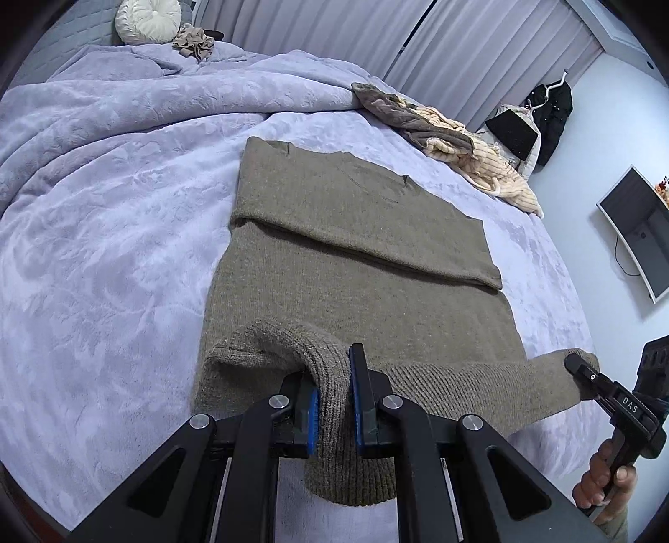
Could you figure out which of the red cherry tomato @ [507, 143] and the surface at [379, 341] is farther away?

not in frame

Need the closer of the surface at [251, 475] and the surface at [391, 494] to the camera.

the surface at [251, 475]

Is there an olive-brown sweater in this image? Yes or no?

yes

